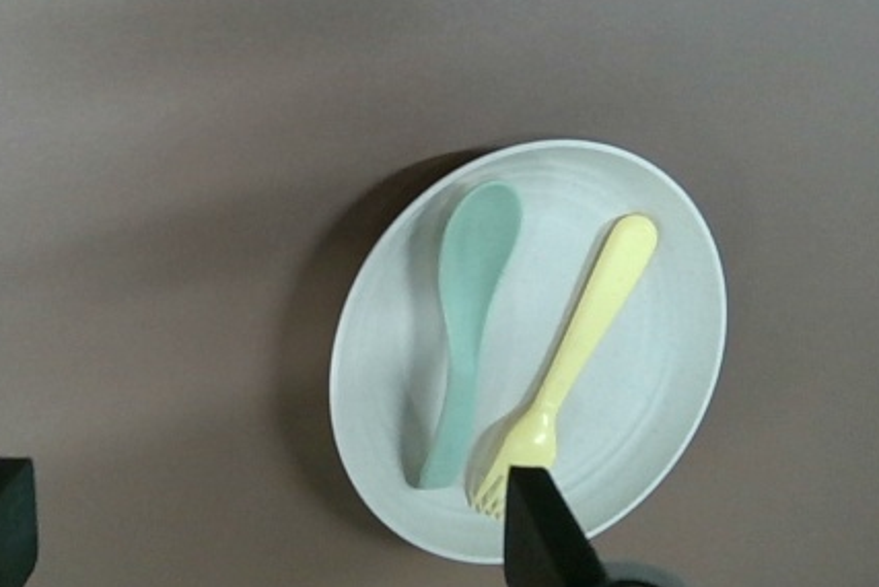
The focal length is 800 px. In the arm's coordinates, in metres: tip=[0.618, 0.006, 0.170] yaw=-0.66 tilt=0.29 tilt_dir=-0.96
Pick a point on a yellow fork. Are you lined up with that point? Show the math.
Yellow fork: pixel (633, 237)
Spot straight below the gripper: (179, 292)
Gap right in the image ≈ 0.210 m
Gap up in the image ≈ 0.010 m
Image right, in the arm's axes = (cos(yaw), sin(yaw)) = (cos(-0.66), sin(-0.66)) = (0.790, -0.613)
Image up, in the arm's axes = (-sin(yaw), cos(yaw)) = (0.613, 0.790)
Move = gap right × image right + gap up × image up = 0.210 × (0.790, -0.613) + 0.010 × (0.613, 0.790) = (0.172, -0.121) m
Goal = tip + move = (0.618, 0.006) + (0.172, -0.121) = (0.790, -0.115) m
Length of the move = √(0.172² + (-0.121)²) = 0.210 m
Lined up (within 0.02 m)? 0.210 ≥ 0.02, so no
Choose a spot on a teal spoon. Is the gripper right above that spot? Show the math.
Teal spoon: pixel (482, 231)
Spot straight below the gripper: (179, 292)
Gap right in the image ≈ 0.127 m
Gap up in the image ≈ 0.020 m
Image right, in the arm's axes = (cos(yaw), sin(yaw)) = (cos(-0.66), sin(-0.66)) = (0.790, -0.613)
Image up, in the arm's axes = (-sin(yaw), cos(yaw)) = (0.613, 0.790)
Move = gap right × image right + gap up × image up = 0.127 × (0.790, -0.613) + 0.020 × (0.613, 0.790) = (0.113, -0.062) m
Goal = tip + move = (0.618, 0.006) + (0.113, -0.062) = (0.731, -0.056) m
Length of the move = √(0.113² + (-0.062)²) = 0.129 m
Lined up (within 0.02 m)? 0.129 ≥ 0.02, so no
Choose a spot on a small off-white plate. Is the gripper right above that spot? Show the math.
Small off-white plate: pixel (633, 412)
Spot straight below the gripper: (179, 292)
Gap right in the image ≈ 0.221 m
Gap up in the image ≈ -0.083 m
Image right, in the arm's axes = (cos(yaw), sin(yaw)) = (cos(-0.66), sin(-0.66)) = (0.790, -0.613)
Image up, in the arm's axes = (-sin(yaw), cos(yaw)) = (0.613, 0.790)
Move = gap right × image right + gap up × image up = 0.221 × (0.790, -0.613) + (-0.083) × (0.613, 0.790) = (0.124, -0.201) m
Goal = tip + move = (0.618, 0.006) + (0.124, -0.201) = (0.742, -0.195) m
Length of the move = √(0.124² + (-0.201)²) = 0.236 m
Lined up (within 0.02 m)? 0.236 ≥ 0.02, so no
